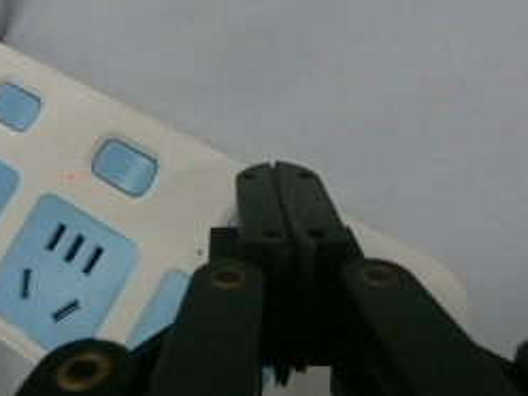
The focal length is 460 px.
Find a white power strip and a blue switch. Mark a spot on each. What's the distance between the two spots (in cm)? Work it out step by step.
White power strip: at (105, 243), depth: about 12.0 cm
Blue switch: at (124, 167), depth: about 12.5 cm
Difference across the image: about 2.0 cm
Depth difference = 12.5 - 12.0 = 0.5 cm
Straight-line distance = sqrt(difference across the image^2 + depth difference^2) = sqrt(2.0^2 + 0.5^2) = 2.1 cm
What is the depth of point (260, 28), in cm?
16.2
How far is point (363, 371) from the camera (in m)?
0.07
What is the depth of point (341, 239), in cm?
7.7
